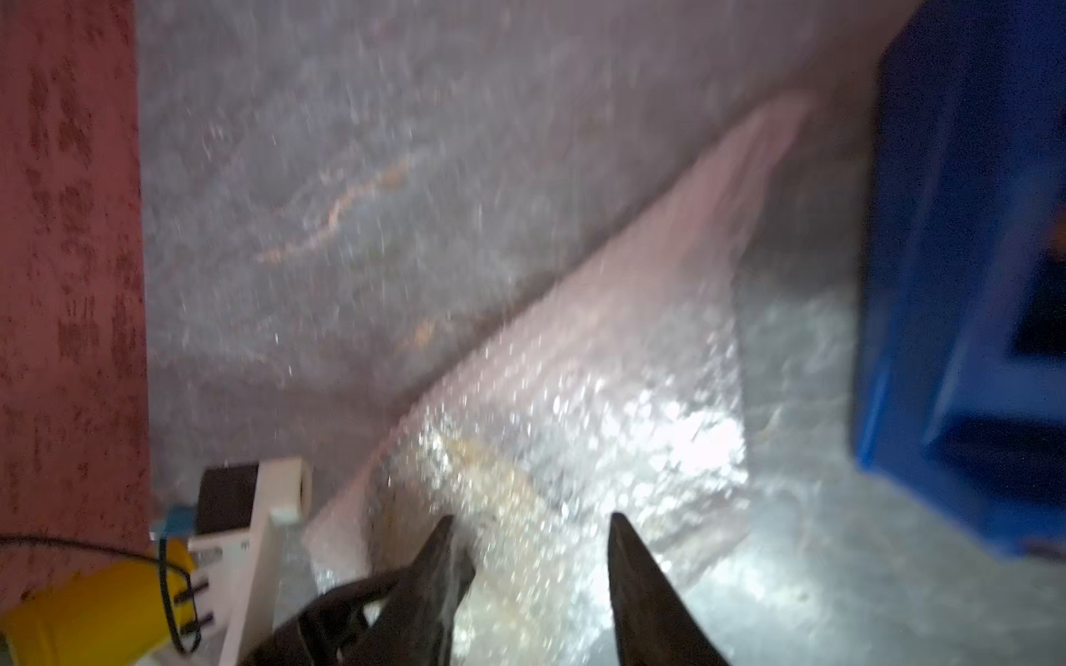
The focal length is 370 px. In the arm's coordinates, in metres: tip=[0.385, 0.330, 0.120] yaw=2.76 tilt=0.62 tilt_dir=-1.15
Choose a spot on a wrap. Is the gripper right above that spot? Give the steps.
Wrap: at (606, 404)
Where the gripper would land: (626, 425)
Error right in the picture ≈ -0.011 m
Error up in the picture ≈ 0.009 m
Picture right, in the arm's axes = (cos(yaw), sin(yaw)) = (cos(2.76), sin(2.76)) = (-0.928, 0.372)
Picture up, in the arm's axes = (-sin(yaw), cos(yaw)) = (-0.372, -0.928)
Move = error right × picture right + error up × picture up = -0.011 × (-0.928, 0.372) + 0.009 × (-0.372, -0.928) = (0.007, -0.012) m
New position = tip + move = (0.385, 0.330) + (0.007, -0.012) = (0.392, 0.318) m
Distance to move = √(0.007² + (-0.012)²) = 0.014 m
Lined up (within 0.02 m)? 0.014 < 0.02, so yes
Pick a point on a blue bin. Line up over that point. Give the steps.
Blue bin: at (969, 231)
Where the gripper would land: (626, 425)
Error right in the picture ≈ 0.098 m
Error up in the picture ≈ 0.074 m
Picture right, in the arm's axes = (cos(yaw), sin(yaw)) = (cos(2.76), sin(2.76)) = (-0.928, 0.372)
Picture up, in the arm's axes = (-sin(yaw), cos(yaw)) = (-0.372, -0.928)
Move = error right × picture right + error up × picture up = 0.098 × (-0.928, 0.372) + 0.074 × (-0.372, -0.928) = (-0.118, -0.032) m
New position = tip + move = (0.385, 0.330) + (-0.118, -0.032) = (0.267, 0.298) m
Distance to move = √((-0.118)² + (-0.032)²) = 0.122 m
Lined up before moving (within 0.02 m)? 0.122 ≥ 0.02, so no
